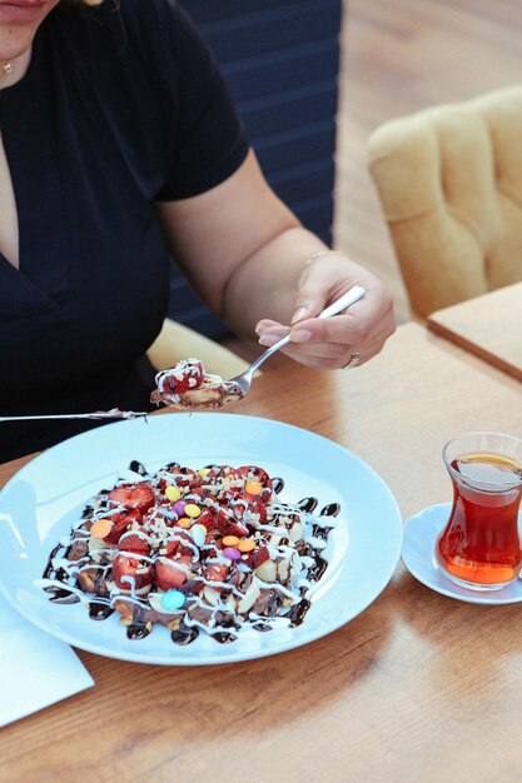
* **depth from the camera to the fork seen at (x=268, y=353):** 4 feet
